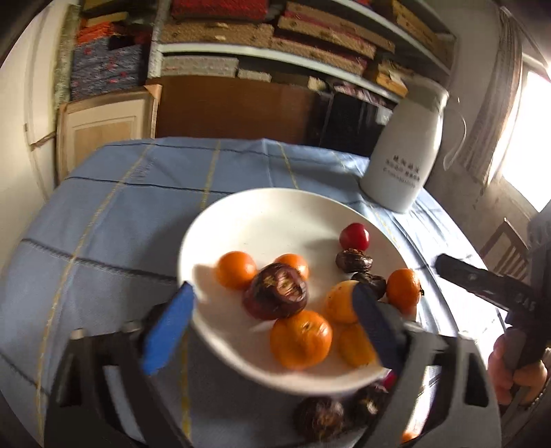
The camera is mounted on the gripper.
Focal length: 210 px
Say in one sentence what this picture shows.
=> A gripper reaches toward a large white dish of orange and dark round items on a table with a blue-grey cloth, with a white jug behind it.
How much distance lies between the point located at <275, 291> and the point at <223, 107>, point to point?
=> ~101.4 centimeters
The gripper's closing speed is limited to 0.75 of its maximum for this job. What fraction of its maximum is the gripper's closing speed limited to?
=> It is limited to 0.75 of its maximum.
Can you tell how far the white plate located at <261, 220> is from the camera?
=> ~26.9 centimeters
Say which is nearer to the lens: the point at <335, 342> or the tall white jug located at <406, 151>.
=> The point at <335, 342>
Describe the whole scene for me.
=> A table covered with a striped blue-grey cloth holds a large white dish of orange, red and dark brown round items, with a few more lying outside it. A tall white jug stands behind the dish, and shelves of stacked items fill the background. Dark gripper parts are in the foreground, and a hand is holding a black object at the right, near a bright window.
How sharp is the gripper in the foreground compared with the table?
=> The gripper is blurry.
